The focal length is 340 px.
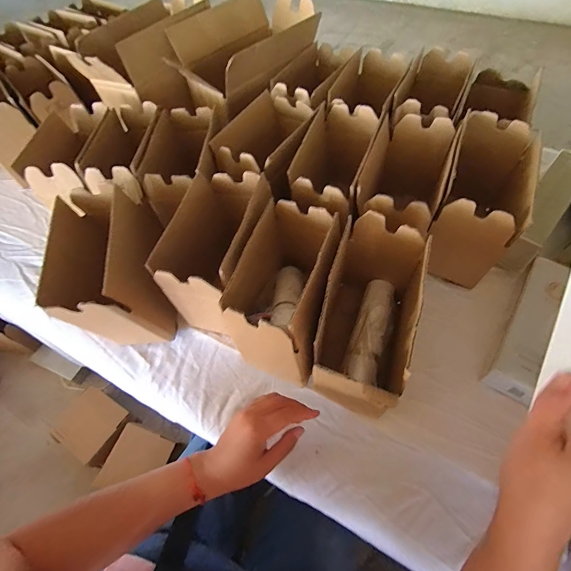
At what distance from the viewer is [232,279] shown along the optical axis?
398 millimetres

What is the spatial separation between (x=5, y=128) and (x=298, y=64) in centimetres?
65.4

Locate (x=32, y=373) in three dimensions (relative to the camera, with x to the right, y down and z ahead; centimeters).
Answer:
(-97.9, 34.3, 133.1)

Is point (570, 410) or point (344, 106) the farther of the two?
point (344, 106)

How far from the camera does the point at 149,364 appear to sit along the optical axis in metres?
0.55

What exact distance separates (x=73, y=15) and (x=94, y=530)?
119.9 cm

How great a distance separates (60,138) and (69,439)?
113.6 centimetres

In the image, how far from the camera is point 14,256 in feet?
2.36

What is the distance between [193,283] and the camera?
0.43 meters

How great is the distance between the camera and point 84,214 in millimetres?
558

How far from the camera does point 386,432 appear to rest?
438mm

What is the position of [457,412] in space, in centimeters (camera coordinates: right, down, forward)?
(22.3, 16.5, 44.5)

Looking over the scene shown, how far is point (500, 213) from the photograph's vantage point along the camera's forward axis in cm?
41.9

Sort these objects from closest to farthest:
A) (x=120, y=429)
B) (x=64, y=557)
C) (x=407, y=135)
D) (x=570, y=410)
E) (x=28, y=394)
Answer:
(x=570, y=410), (x=64, y=557), (x=407, y=135), (x=120, y=429), (x=28, y=394)

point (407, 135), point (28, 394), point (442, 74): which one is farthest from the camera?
point (28, 394)

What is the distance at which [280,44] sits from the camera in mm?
637

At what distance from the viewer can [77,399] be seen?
51.25 inches

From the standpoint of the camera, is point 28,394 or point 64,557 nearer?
point 64,557

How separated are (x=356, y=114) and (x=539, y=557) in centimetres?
58.0

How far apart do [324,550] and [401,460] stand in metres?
0.20

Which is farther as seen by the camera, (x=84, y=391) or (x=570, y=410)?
(x=84, y=391)

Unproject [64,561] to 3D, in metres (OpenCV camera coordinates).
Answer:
(-0.211, 0.264, 0.328)

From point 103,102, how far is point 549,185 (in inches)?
33.14
